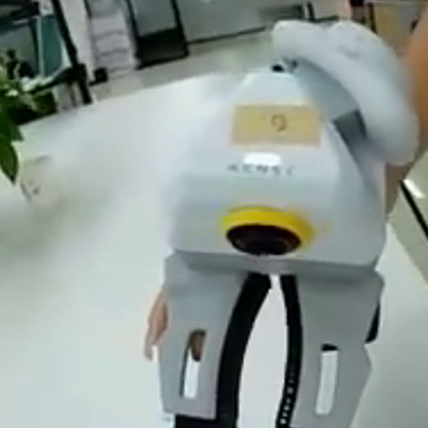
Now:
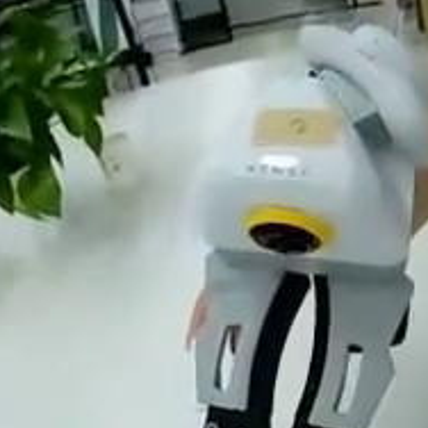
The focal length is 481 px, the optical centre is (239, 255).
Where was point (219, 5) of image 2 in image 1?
[175, 21]
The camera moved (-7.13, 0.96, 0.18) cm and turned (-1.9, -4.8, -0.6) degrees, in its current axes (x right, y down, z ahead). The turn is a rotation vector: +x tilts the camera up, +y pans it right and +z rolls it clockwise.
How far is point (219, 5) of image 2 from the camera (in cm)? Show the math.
Same point in image 1: (175, 21)
Lens distortion: too large to triangulate
Estimated depth ≈ 532.8 cm
